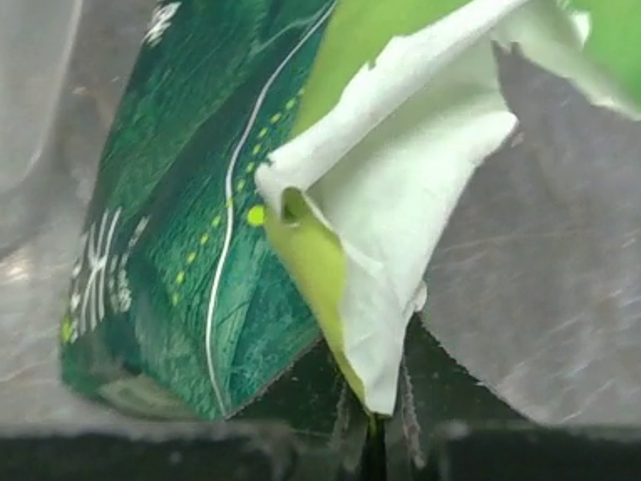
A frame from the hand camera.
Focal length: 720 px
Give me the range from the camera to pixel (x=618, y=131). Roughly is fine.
That's 38 cm.

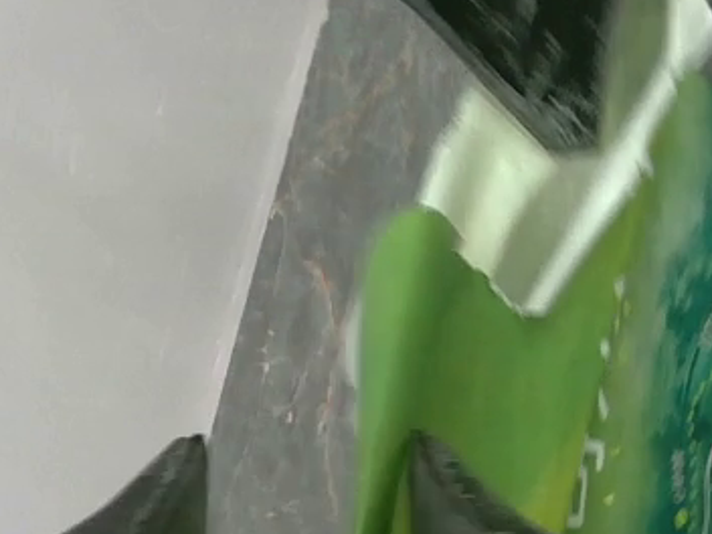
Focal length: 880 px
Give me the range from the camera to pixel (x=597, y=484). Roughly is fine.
That's 24 cm.

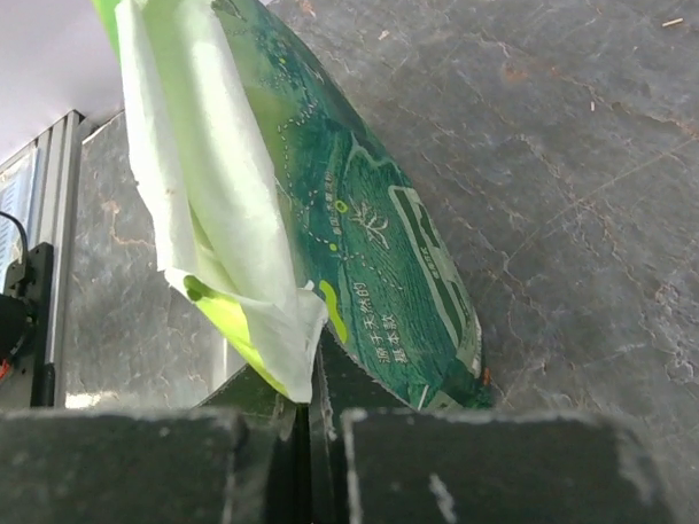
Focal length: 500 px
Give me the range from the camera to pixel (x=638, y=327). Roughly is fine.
That's 25 cm.

